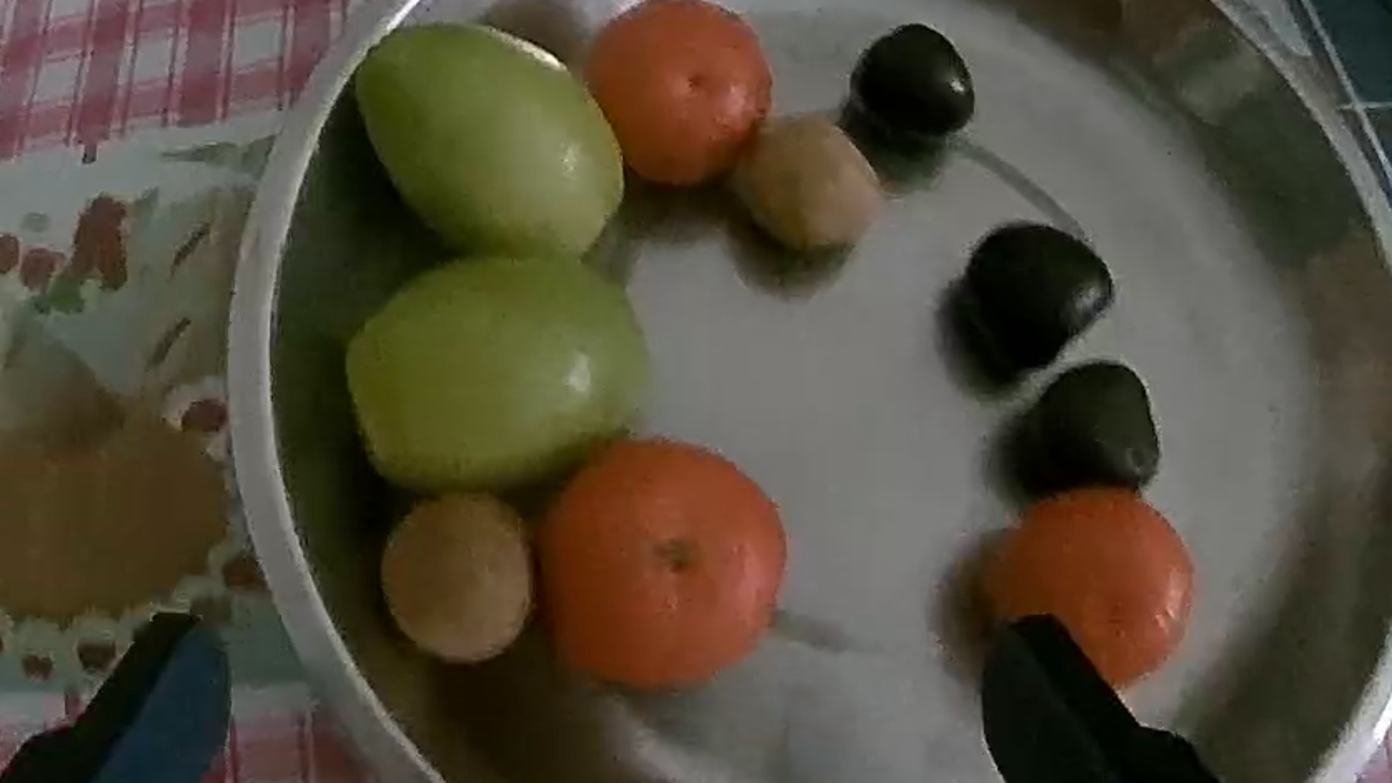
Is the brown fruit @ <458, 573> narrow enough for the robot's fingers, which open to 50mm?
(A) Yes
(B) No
A
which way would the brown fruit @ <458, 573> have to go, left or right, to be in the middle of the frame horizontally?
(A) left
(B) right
B
